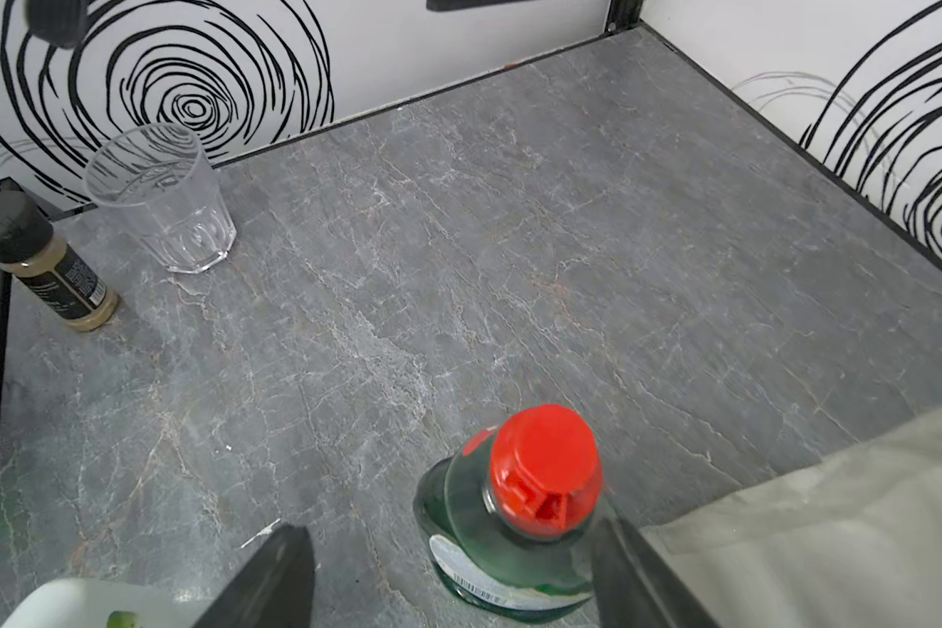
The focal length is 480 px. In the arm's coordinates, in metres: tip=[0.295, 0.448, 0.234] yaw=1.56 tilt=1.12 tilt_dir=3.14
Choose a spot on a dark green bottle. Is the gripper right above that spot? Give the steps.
Dark green bottle: at (510, 503)
Where the gripper would land: (459, 623)
Error right in the image ≈ 0.014 m
Error up in the image ≈ 0.013 m
Image right, in the arm's axes = (cos(yaw), sin(yaw)) = (cos(1.56), sin(1.56)) = (0.011, 1.000)
Image up, in the arm's axes = (-sin(yaw), cos(yaw)) = (-1.000, 0.011)
Move = error right × image right + error up × image up = 0.014 × (0.011, 1.000) + 0.013 × (-1.000, 0.011) = (-0.013, 0.014) m
Target = tip + move = (0.295, 0.448) + (-0.013, 0.014) = (0.282, 0.462) m
Length of the move = √((-0.013)² + 0.014²) = 0.019 m
Lined up (within 0.02 m)? 0.019 < 0.02, so yes
